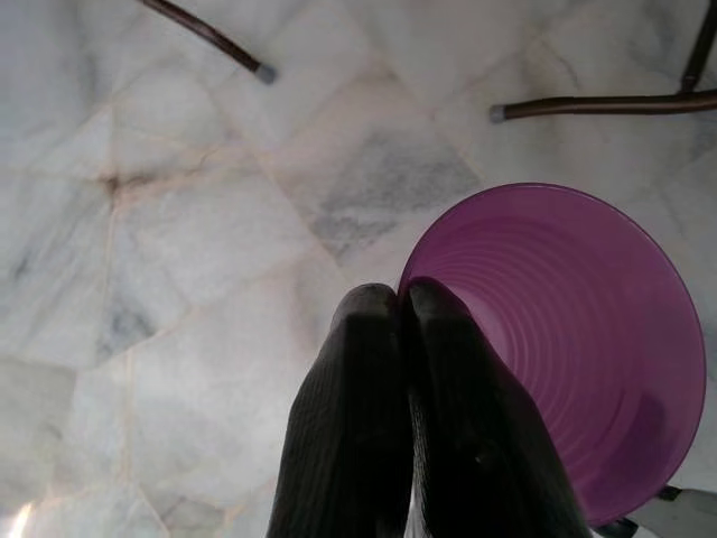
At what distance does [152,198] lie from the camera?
76.0 centimetres

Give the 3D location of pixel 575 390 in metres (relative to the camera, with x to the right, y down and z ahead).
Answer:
(0.062, 0.036, 0.133)

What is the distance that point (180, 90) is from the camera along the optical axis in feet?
2.55

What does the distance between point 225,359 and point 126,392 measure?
0.599 feet

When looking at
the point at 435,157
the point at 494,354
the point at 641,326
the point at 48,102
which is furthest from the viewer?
the point at 48,102

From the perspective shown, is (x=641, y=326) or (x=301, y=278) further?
(x=301, y=278)

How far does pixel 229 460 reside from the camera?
2.274ft

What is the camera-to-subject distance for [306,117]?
73.2 cm

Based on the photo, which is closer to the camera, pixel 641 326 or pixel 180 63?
pixel 641 326

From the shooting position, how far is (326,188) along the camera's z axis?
2.327 ft

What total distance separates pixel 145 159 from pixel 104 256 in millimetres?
178

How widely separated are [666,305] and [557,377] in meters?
0.04

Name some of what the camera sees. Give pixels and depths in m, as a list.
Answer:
- small purple plastic cup (583, 337): 0.135 m

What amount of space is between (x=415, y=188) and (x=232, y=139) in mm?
316

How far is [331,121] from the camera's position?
2.379 ft

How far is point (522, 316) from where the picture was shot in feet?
0.48

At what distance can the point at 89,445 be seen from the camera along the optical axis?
733mm

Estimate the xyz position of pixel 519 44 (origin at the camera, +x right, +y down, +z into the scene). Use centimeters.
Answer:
(26.1, -38.0, 76.4)
